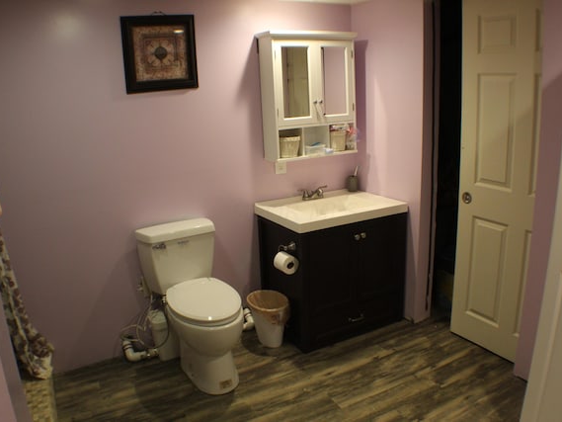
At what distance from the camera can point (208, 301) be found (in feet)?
8.64

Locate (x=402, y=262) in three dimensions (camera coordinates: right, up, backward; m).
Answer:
(0.80, -0.34, -3.26)

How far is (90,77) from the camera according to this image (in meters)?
2.66

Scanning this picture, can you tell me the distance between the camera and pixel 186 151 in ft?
9.74

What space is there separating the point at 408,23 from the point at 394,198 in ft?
3.58

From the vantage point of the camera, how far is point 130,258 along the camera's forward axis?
9.62ft

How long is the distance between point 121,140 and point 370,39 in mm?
1692

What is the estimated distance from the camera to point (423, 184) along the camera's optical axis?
3.08 m

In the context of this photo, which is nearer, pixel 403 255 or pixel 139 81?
pixel 139 81

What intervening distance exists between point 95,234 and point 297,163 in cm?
136

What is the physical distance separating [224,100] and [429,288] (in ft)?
5.97

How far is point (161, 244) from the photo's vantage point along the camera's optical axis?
280 centimetres

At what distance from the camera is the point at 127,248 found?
2912 millimetres

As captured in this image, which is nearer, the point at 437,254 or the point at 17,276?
the point at 17,276

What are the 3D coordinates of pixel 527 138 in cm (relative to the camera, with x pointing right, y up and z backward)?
(126, 37, -248)

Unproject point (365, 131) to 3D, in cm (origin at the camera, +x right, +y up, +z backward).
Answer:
(59, 55, -342)

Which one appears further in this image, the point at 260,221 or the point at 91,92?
the point at 260,221

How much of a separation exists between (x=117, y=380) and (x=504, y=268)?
227 centimetres

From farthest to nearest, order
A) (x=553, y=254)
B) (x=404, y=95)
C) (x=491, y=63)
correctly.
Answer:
(x=404, y=95)
(x=491, y=63)
(x=553, y=254)

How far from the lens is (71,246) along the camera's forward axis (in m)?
2.77

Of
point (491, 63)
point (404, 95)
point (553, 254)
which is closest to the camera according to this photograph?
point (553, 254)

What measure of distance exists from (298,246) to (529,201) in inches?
49.7

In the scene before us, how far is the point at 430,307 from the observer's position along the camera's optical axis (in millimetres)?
3370
